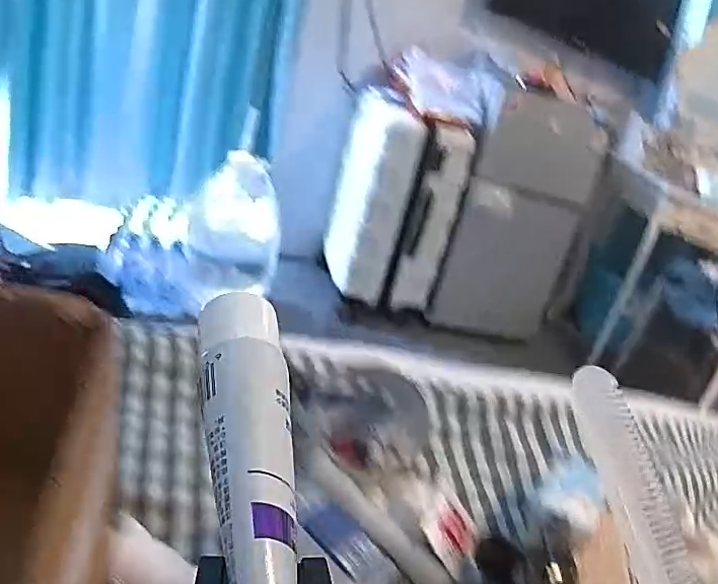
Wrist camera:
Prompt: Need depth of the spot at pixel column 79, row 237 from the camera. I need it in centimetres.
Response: Approximately 178.9 centimetres.

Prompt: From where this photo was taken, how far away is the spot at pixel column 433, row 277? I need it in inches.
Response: It's about 73.0 inches away.

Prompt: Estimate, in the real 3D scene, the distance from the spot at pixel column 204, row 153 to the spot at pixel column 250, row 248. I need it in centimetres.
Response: Estimated: 60.9 centimetres.

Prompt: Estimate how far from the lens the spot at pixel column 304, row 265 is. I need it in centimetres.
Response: It's 208.4 centimetres away.

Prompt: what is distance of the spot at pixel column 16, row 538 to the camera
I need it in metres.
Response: Around 0.317 metres.

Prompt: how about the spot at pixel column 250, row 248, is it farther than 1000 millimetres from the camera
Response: Yes

